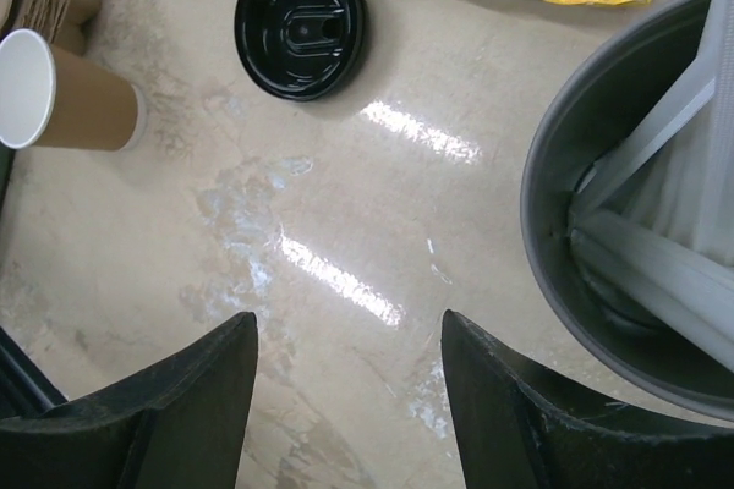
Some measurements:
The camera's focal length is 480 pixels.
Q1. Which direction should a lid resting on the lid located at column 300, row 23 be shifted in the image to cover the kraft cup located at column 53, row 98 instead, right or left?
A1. left

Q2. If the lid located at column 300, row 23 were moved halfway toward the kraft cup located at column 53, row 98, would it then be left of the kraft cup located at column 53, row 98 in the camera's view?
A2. no

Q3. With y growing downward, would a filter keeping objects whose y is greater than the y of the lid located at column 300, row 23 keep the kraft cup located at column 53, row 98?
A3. yes

